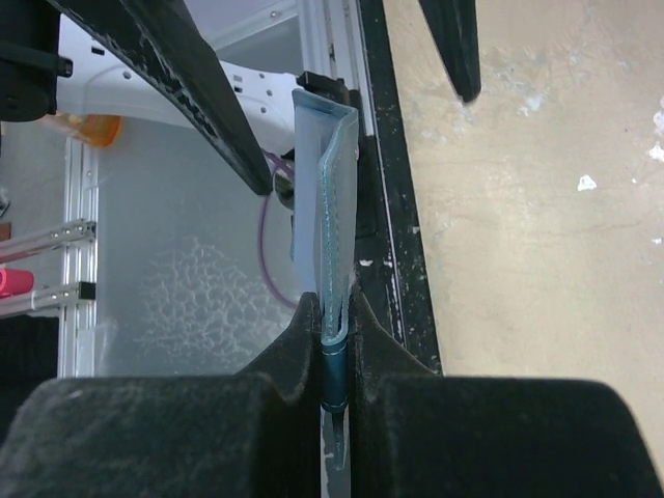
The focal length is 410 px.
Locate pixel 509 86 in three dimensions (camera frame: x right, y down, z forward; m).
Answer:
(0.199, -0.196, 0.470)

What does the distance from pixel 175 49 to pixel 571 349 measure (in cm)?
43.4

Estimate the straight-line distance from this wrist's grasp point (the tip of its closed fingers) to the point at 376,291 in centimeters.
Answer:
34.6

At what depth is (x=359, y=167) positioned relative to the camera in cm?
51.9

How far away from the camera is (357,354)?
0.088 metres

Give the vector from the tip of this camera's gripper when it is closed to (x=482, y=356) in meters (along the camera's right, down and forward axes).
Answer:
(0.156, 0.094, 0.287)

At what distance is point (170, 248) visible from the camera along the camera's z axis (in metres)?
0.626

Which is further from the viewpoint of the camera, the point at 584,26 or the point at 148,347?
the point at 148,347

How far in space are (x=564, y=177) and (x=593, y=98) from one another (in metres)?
0.093

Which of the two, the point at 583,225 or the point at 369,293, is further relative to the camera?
the point at 369,293

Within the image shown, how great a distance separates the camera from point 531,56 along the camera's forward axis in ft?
1.527

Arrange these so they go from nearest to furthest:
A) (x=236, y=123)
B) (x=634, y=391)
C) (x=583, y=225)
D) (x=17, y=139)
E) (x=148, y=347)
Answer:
1. (x=236, y=123)
2. (x=634, y=391)
3. (x=583, y=225)
4. (x=148, y=347)
5. (x=17, y=139)

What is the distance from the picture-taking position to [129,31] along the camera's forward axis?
104 mm

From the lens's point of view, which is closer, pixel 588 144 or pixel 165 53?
pixel 165 53

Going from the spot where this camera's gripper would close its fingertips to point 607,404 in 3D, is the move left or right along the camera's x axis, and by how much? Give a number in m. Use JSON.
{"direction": "right", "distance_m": 0.023}

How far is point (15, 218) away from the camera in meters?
2.181

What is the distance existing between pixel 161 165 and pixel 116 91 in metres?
0.383

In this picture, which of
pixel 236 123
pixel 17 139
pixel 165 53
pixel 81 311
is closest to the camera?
pixel 165 53

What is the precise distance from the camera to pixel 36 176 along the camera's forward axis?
214.9cm

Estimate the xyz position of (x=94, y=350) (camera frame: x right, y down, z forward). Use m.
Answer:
(-0.399, 0.157, 0.660)

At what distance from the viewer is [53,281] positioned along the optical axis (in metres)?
0.739

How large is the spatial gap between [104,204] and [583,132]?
0.725 m

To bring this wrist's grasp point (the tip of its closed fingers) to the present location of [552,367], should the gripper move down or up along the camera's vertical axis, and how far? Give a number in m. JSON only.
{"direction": "down", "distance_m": 0.099}

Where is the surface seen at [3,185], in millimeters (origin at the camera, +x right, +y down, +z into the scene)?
(-1898, -392, 2276)

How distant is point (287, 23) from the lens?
1.996 feet

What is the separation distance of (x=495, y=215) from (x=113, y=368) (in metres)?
0.604

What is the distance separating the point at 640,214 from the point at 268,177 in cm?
41.9
